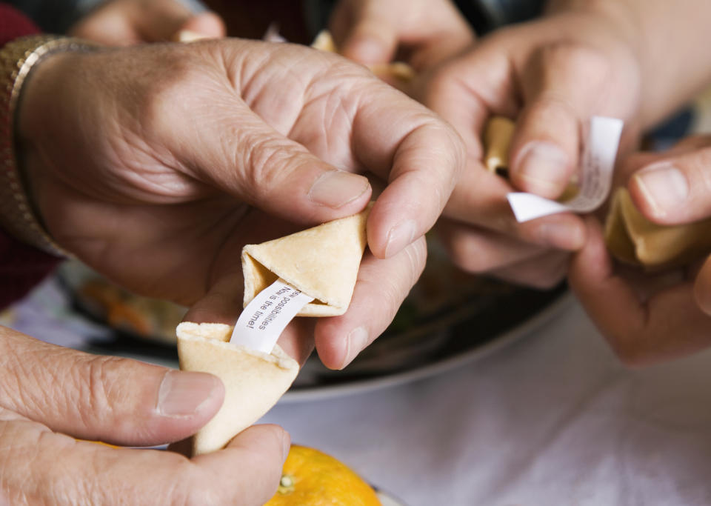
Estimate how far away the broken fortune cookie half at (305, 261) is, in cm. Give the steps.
Endpoints: (241, 259), (362, 259)
Actual size ≈ 3.1 cm
Size in the image = 362 - 241 = 121 px
Focal length ≈ 1350 px
Depth = focal length · actual size / size in the image = 1350 · 3.1 / 121 = 34.6 cm
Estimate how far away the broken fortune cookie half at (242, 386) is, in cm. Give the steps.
Endpoints: (210, 323), (210, 453)
Actual size ≈ 3.2 cm
Size in the image = 453 - 323 = 130 px
Depth = focal length · actual size / size in the image = 1350 · 3.2 / 130 = 33.2 cm
